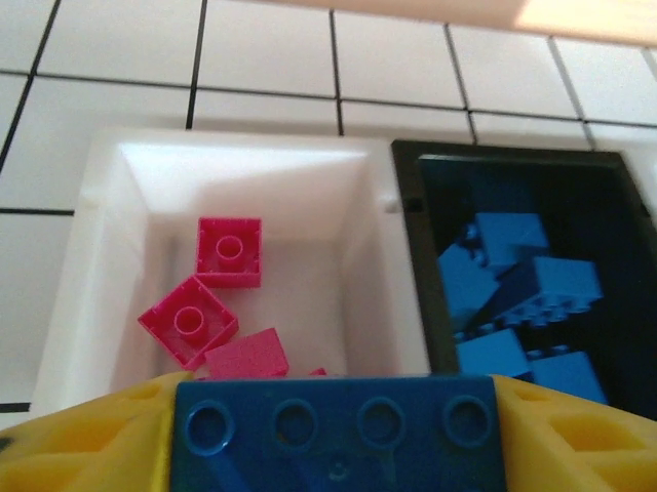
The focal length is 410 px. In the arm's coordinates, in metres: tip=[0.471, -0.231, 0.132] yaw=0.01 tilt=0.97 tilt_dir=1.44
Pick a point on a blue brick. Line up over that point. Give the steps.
Blue brick: pixel (339, 425)
Where the gripper would land: (332, 395)
Gap right in the image ≈ -0.004 m
Gap up in the image ≈ -0.008 m
Image right, in the arm's axes = (cos(yaw), sin(yaw)) = (cos(0.01), sin(0.01)) = (1.000, 0.010)
Image up, in the arm's axes = (-sin(yaw), cos(yaw)) = (-0.010, 1.000)
Move = gap right × image right + gap up × image up = -0.004 × (1.000, 0.010) + (-0.008) × (-0.010, 1.000) = (-0.004, -0.008) m
Target = tip + move = (0.471, -0.231) + (-0.004, -0.008) = (0.467, -0.239) m
Length of the move = √((-0.004)² + (-0.008)²) = 0.009 m
Already lined up (within 0.02 m)? 0.009 < 0.02, so yes
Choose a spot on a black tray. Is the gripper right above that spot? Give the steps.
Black tray: pixel (513, 159)
Where the gripper would land: (332, 395)
Gap right in the image ≈ 0.091 m
Gap up in the image ≈ 0.110 m
Image right, in the arm's axes = (cos(yaw), sin(yaw)) = (cos(0.01), sin(0.01)) = (1.000, 0.010)
Image up, in the arm's axes = (-sin(yaw), cos(yaw)) = (-0.010, 1.000)
Move = gap right × image right + gap up × image up = 0.091 × (1.000, 0.010) + 0.110 × (-0.010, 1.000) = (0.090, 0.111) m
Target = tip + move = (0.471, -0.231) + (0.090, 0.111) = (0.561, -0.120) m
Length of the move = √(0.090² + 0.111²) = 0.143 m
Lined up (within 0.02 m)? 0.143 ≥ 0.02, so no
